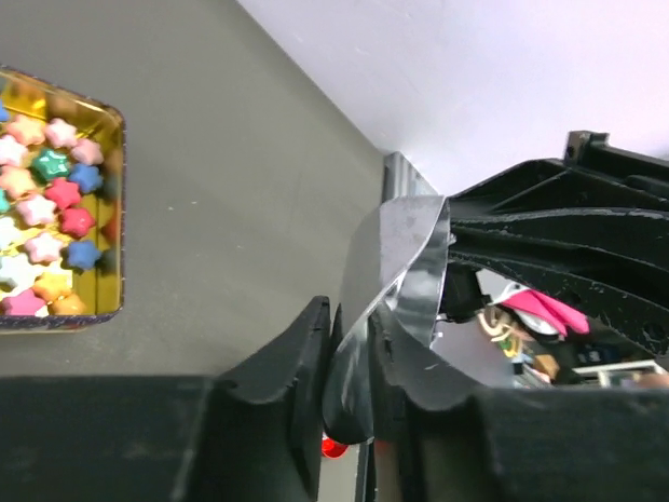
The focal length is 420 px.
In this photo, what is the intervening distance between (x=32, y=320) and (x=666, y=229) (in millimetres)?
331

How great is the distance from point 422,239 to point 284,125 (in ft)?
1.615

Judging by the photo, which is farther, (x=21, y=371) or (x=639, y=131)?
(x=639, y=131)

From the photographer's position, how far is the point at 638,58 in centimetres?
62.5

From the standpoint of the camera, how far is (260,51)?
0.593 meters

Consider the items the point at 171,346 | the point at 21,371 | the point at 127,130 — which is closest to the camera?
the point at 21,371

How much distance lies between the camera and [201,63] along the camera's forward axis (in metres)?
0.498

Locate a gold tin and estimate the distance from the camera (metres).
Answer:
[119, 207], 0.328 metres

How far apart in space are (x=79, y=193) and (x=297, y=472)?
341mm

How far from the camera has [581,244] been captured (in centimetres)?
17.0

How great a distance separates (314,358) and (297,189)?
19.42 inches

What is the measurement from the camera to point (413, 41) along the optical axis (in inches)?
25.39

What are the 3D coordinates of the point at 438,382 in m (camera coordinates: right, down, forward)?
(0.018, 0.023, 0.074)

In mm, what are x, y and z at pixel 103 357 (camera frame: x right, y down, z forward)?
(-180, 83, 330)

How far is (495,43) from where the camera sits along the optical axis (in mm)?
631

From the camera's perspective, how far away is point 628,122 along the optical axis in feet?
2.363

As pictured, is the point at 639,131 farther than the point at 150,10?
Yes

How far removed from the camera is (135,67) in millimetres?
426
